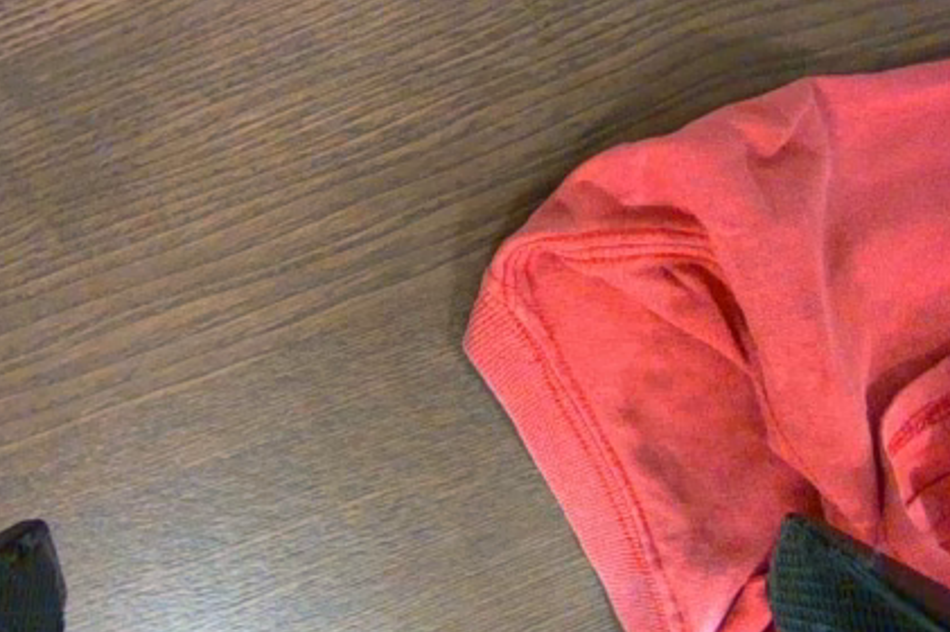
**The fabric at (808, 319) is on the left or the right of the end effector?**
Right.

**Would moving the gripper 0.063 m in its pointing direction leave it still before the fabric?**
Yes.

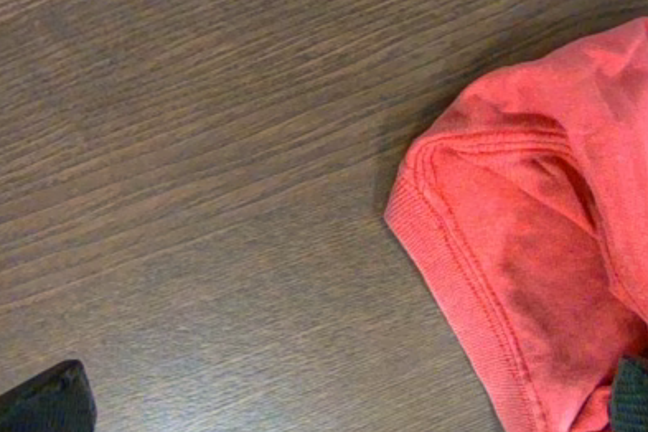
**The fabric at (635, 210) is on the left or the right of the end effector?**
Right.

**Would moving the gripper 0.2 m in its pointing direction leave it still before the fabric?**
No.

